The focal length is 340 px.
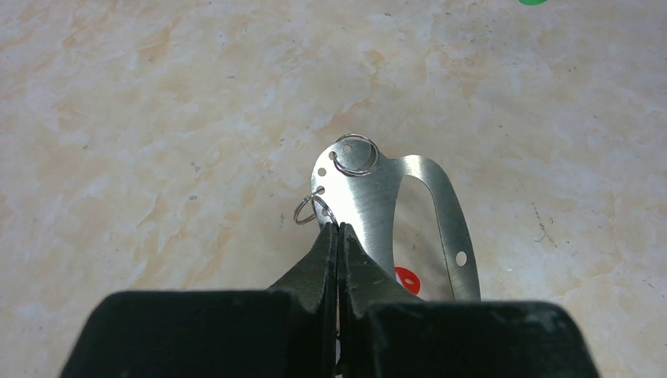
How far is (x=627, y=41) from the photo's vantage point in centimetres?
28.8

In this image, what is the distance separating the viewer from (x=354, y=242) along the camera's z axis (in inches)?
4.69

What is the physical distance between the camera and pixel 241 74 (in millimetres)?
296

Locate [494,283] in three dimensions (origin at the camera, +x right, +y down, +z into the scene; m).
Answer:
(0.094, 0.058, 0.206)

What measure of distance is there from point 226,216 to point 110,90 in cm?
17.4

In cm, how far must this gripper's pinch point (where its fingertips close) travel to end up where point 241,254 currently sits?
10.1

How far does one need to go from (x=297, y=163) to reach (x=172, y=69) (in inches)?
6.23

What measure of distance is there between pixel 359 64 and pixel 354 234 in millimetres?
206

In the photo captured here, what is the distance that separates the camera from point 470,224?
223 mm

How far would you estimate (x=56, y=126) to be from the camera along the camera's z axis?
28.2cm

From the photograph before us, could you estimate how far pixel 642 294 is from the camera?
0.649ft

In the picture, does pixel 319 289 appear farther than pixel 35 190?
No

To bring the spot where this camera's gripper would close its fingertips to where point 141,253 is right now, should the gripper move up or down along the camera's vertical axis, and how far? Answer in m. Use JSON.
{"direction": "down", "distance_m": 0.024}

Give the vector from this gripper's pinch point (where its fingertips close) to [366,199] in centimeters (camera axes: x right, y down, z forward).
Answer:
(1.3, -1.4, 1.1)

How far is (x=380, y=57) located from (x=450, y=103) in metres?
0.075

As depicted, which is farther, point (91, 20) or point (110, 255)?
point (91, 20)

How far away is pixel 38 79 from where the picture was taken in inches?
12.18

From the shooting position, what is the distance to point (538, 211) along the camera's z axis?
22.4cm

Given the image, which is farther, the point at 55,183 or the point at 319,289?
the point at 55,183

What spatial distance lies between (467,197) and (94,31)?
385 millimetres

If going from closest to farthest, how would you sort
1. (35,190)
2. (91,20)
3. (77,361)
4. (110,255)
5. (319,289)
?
(77,361)
(319,289)
(110,255)
(35,190)
(91,20)

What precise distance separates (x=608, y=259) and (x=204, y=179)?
273 mm

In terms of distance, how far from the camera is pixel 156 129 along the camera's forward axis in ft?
0.900

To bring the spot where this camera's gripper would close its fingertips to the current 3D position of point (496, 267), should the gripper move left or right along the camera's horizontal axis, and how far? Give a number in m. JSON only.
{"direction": "right", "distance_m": 0.098}

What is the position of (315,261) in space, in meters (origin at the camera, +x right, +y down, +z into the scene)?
(-0.007, 0.021, 0.100)

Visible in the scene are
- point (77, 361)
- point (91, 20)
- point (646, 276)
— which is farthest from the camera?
point (91, 20)

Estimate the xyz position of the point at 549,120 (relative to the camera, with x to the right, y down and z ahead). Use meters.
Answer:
(0.160, -0.052, 0.256)
